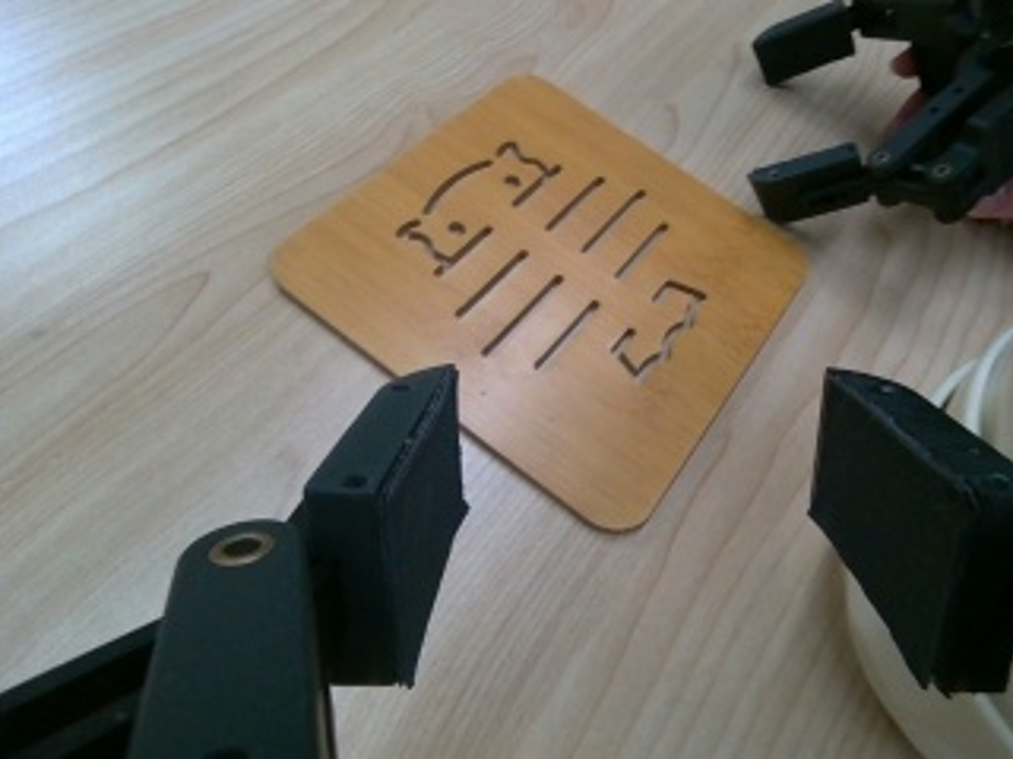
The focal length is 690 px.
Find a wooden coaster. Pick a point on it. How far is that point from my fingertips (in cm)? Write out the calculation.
Where the fingertips would meet: at (638, 425), depth ≈ 11.4 cm
Wooden coaster: at (530, 260), depth ≈ 23.2 cm
Forward = object depth − fingertip depth = 23.2 − 11.4 = 11.8 cm
Right of the fingertips ≈ -2.6 cm
Down from the fingertips ≈ -4.8 cm
Straight-line distance = √(forward² + right² + down²) = √(11.8² + (-2.6)² + (-4.8)²) = 13.0 cm
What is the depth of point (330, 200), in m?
0.231
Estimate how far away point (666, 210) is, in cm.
25.8
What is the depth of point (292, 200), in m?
0.228
